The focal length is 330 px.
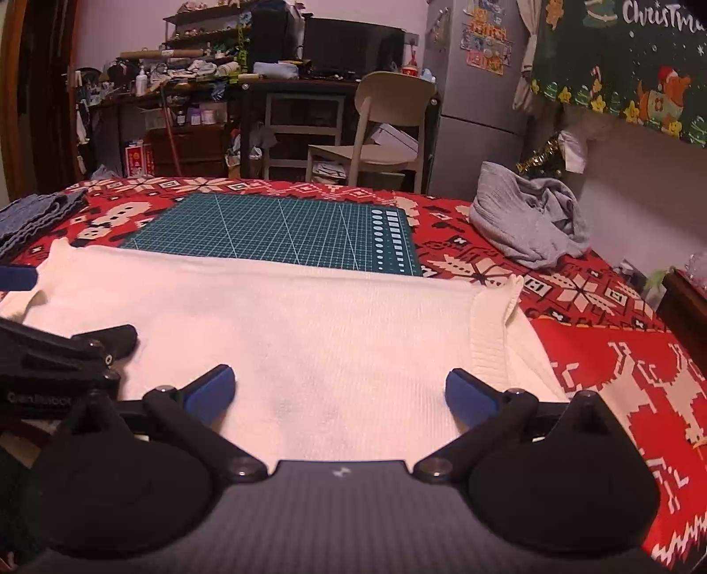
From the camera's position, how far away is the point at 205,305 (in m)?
0.195

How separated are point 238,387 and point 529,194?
45.6 cm

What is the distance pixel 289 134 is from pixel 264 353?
74.03 inches

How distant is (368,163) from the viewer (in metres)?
1.075

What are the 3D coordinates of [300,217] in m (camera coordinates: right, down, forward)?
(-0.045, -0.083, 0.365)

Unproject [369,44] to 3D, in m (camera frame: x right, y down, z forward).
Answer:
(0.177, -1.510, 1.584)

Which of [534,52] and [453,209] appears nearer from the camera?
[453,209]

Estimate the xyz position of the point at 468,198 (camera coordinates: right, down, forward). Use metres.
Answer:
(0.681, -0.497, 1.605)

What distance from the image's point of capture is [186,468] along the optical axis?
1.94 inches

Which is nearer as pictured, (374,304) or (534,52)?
(374,304)

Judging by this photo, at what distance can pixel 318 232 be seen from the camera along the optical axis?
1.092 feet

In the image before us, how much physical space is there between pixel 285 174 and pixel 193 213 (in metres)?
1.653

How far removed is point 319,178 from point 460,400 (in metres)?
1.694

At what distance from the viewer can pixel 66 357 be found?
10.2 cm

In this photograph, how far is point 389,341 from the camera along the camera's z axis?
7.04 inches

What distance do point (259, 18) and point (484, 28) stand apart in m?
1.130

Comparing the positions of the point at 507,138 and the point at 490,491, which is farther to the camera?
the point at 507,138

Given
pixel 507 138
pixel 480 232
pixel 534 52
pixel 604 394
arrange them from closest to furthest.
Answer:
pixel 604 394
pixel 480 232
pixel 534 52
pixel 507 138

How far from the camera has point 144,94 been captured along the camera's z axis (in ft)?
4.606

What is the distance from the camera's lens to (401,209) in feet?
1.366

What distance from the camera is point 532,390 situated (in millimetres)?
154

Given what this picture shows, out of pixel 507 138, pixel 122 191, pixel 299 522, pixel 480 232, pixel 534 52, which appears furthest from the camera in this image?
pixel 507 138

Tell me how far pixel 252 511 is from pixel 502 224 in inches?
15.09
